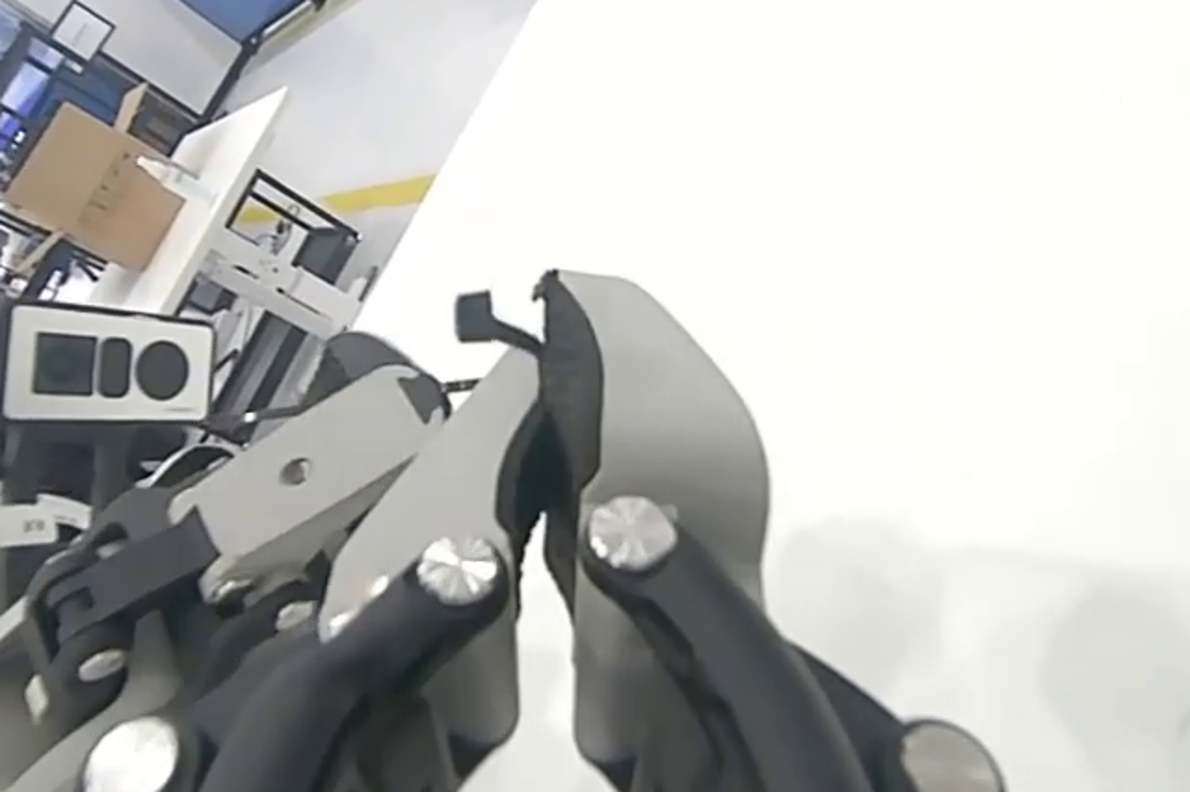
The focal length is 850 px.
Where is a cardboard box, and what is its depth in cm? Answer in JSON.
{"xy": [82, 184], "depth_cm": 154.7}
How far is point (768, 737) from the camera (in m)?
0.07
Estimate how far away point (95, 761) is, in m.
0.07
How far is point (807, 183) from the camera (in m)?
0.37
